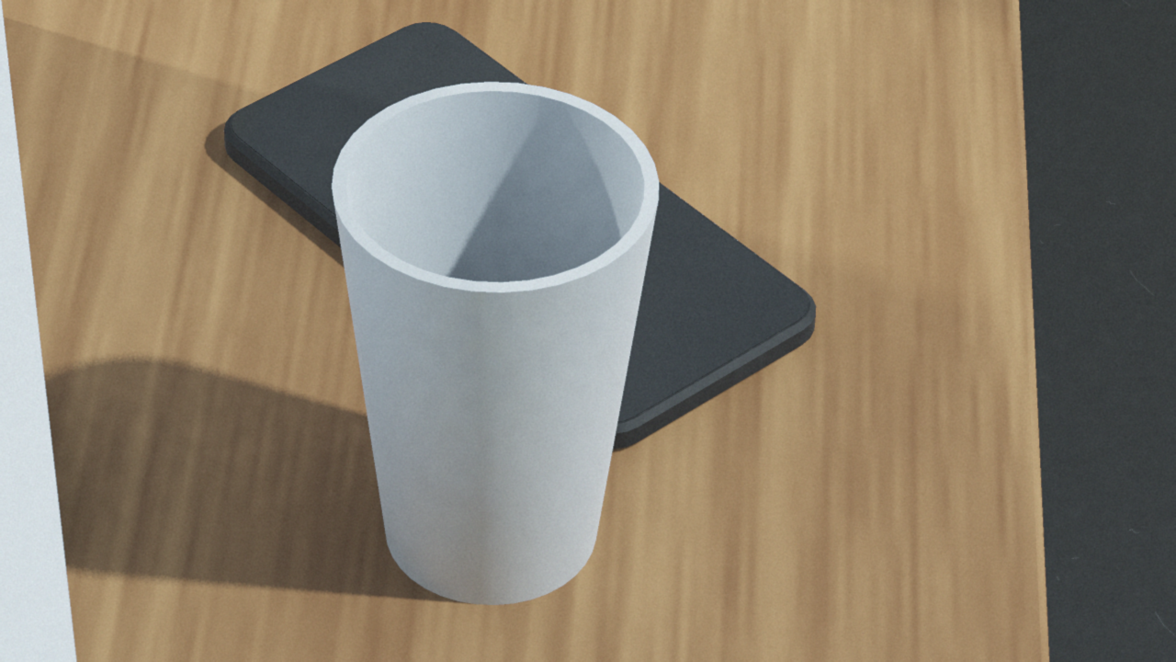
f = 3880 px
From the viewpoint, pixel (x=1080, y=322) is farther than pixel (x=735, y=376) by approximately 1.082m.
Subtracting the depth of pixel (x=469, y=292) from that of pixel (x=414, y=47) gives 0.212m.
In the real scene, pixel (x=322, y=161) and the cup located at (x=493, y=359) are separated by 0.175m, point to point.
distance from pixel (x=735, y=376) to pixel (x=506, y=456) is roughly 0.105m
Seen from the camera, the cup located at (x=493, y=359) lies at a depth of 0.807m.
Along the camera's viewing axis, pixel (x=506, y=456) is 0.830m out.
The distance between the lens and pixel (x=546, y=494) is 0.844m.
